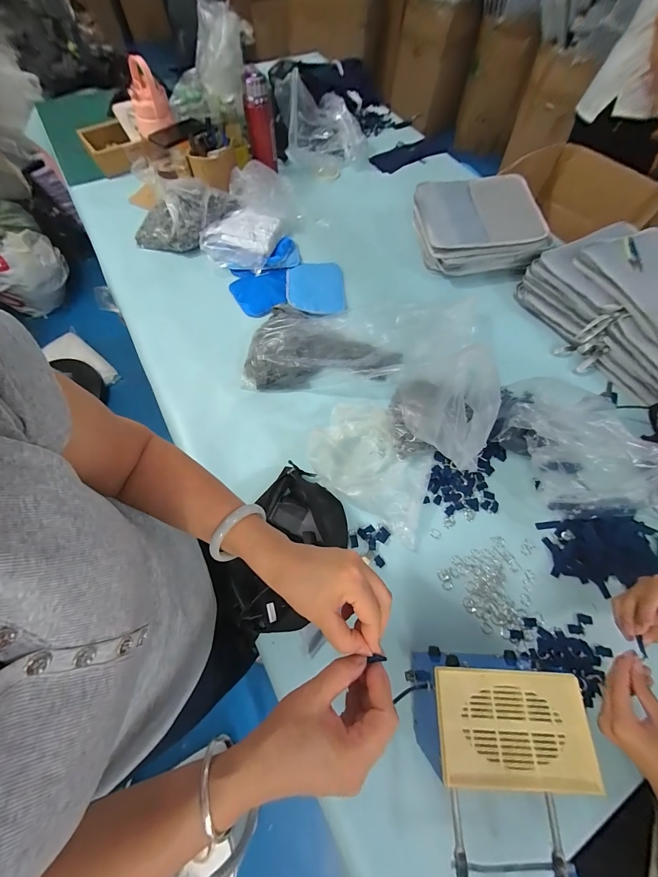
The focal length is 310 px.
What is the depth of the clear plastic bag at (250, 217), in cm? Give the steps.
Edge pixels: (271, 170), (222, 267)
Real size ≈ 31.0 cm
Apparent size = √((271 - 222)² + (267 - 170)²) = 109 px
Distance = focal length · real size / apparent size = 310 · 31.0 / 109 = 88.2 cm
